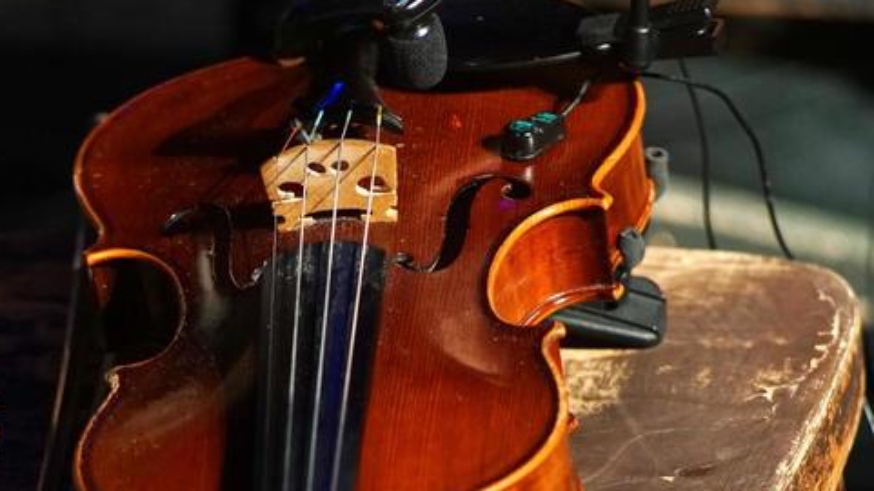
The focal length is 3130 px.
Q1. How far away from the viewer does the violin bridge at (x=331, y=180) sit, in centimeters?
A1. 96.1 cm.

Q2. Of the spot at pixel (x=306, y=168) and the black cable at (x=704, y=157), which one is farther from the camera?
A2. The black cable at (x=704, y=157).

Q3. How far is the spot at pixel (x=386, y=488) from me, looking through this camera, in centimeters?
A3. 83.3 cm.

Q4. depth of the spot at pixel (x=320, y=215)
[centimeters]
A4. 94.7 cm.

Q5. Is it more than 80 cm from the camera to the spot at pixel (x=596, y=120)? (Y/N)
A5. Y.

